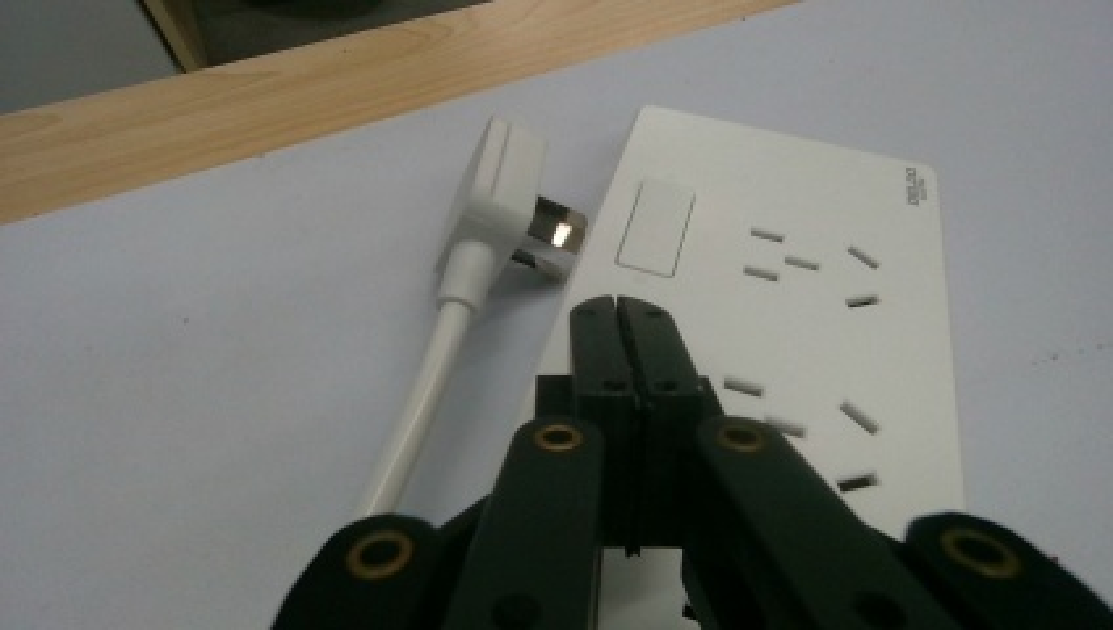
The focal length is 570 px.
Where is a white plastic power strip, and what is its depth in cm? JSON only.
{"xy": [767, 229], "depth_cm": 14.1}
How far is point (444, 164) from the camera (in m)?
0.188
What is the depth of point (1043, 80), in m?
0.222
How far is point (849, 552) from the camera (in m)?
0.052
